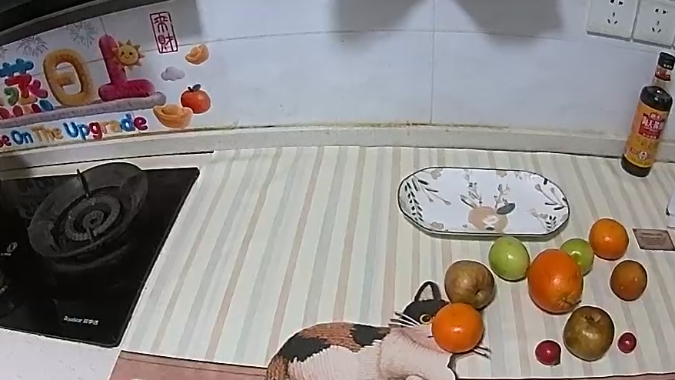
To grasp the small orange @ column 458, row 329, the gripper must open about 6 cm.
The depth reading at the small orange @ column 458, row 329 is 54 cm.
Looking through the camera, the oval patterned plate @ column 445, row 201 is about 75 cm away.
